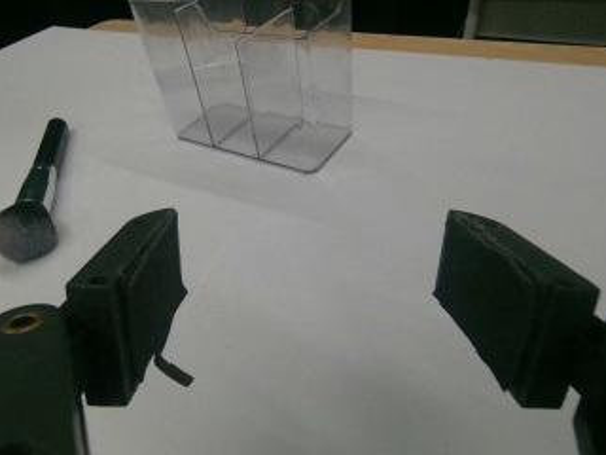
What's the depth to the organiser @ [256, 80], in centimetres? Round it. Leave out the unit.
23
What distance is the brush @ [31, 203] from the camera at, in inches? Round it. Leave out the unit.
9
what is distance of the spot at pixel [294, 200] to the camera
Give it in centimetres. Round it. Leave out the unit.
25
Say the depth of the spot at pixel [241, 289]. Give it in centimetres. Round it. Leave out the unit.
20
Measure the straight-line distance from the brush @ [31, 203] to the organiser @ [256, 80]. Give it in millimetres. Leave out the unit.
151
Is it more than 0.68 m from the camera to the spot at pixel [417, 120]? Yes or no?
No.
